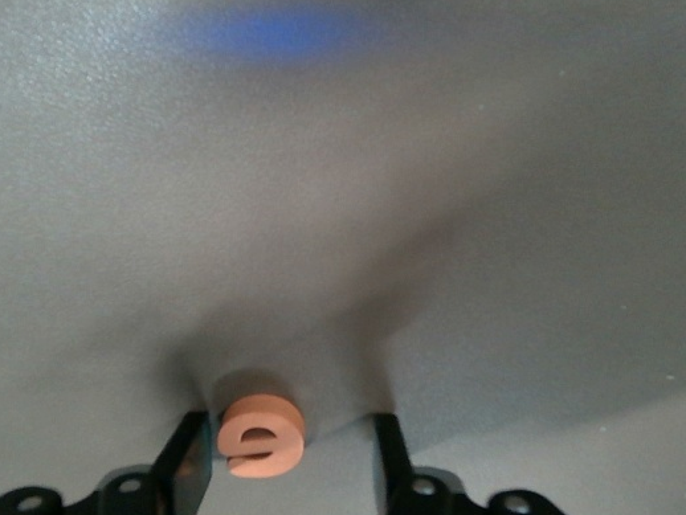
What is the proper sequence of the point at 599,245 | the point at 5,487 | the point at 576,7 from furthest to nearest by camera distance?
the point at 5,487, the point at 599,245, the point at 576,7

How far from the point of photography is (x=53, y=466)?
0.16 m

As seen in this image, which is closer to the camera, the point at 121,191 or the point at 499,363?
the point at 121,191

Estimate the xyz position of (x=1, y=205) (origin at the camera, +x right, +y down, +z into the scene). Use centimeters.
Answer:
(-8.4, -1.3, 12.3)

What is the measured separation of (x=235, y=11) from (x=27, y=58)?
0.155 feet

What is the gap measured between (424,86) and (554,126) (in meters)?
0.03

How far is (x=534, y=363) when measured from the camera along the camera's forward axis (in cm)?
14.7

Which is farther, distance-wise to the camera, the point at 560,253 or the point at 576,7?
the point at 560,253

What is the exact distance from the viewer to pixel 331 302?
13.7cm

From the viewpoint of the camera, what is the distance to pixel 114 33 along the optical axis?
10.7cm

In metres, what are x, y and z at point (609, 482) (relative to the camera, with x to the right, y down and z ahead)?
(0.087, 0.074, 0.168)

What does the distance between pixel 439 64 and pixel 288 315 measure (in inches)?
2.87

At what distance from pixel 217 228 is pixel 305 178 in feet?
0.08

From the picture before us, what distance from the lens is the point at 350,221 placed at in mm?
127

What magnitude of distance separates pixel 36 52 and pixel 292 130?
0.06m

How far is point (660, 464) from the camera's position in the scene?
0.17 metres

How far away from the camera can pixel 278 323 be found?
0.14m

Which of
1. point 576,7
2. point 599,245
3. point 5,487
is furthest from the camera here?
point 5,487

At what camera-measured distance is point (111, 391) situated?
147 mm

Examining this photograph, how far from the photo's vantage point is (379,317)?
0.14m

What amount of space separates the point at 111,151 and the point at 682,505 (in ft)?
0.68

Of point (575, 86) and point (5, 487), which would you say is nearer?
point (575, 86)

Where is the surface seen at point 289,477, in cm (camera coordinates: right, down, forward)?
(-1.7, 7.1, 16.4)
